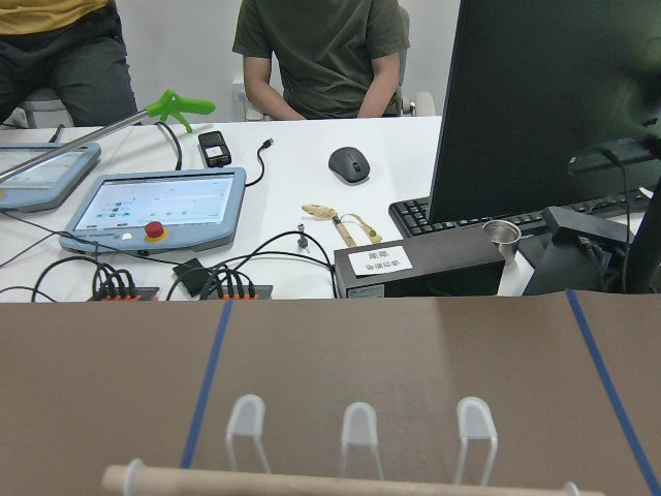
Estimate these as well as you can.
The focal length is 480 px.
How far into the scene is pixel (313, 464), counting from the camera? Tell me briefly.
About 41.9 cm.
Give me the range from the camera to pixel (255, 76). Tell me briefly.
Somewhere near 146.9 cm.
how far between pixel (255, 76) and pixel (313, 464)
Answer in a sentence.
It comes to 128.7 cm.
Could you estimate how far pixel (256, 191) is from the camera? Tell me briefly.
Maybe 93.4 cm.
